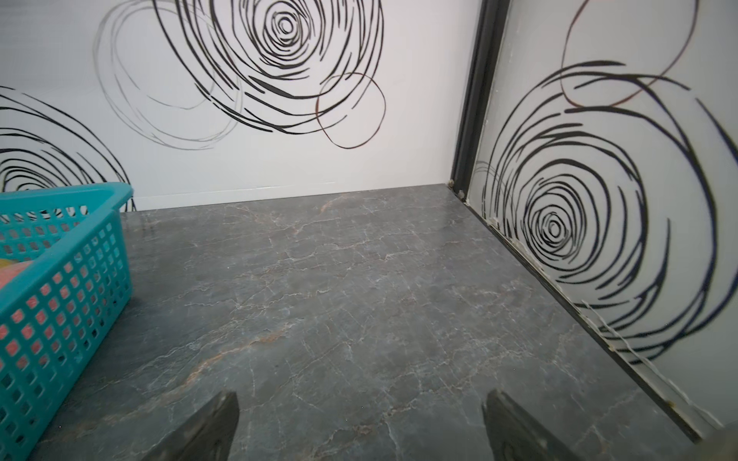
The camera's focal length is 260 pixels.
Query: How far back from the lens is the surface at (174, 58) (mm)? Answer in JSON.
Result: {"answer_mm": 400}
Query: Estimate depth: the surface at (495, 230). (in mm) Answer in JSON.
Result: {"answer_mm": 446}
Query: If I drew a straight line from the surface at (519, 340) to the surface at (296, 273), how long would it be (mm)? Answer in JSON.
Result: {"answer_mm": 234}
